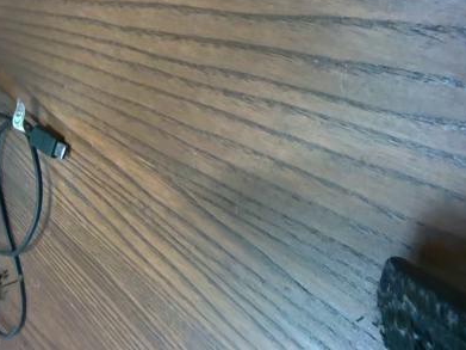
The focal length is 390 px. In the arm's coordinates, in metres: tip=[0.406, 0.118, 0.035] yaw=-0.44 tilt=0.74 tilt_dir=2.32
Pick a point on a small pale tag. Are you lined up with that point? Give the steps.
Small pale tag: pixel (18, 121)
Where the gripper would land if lowered straight down: (279, 221)
Gap right in the picture ≈ -0.182 m
Gap up in the picture ≈ 0.016 m
Picture right, in the arm's axes = (cos(yaw), sin(yaw)) = (cos(-0.44), sin(-0.44)) = (0.905, -0.426)
Picture up, in the arm's axes = (-sin(yaw), cos(yaw)) = (0.426, 0.905)
Move = gap right · picture right + gap up · picture up = -0.182 · (0.905, -0.426) + 0.016 · (0.426, 0.905) = (-0.158, 0.092) m
New position = tip + move = (0.406, 0.118) + (-0.158, 0.092) = (0.248, 0.210) m
Distance to move = √((-0.158)² + 0.092²) = 0.183 m
Lined up (within 0.02 m)? 0.183 ≥ 0.02, so no
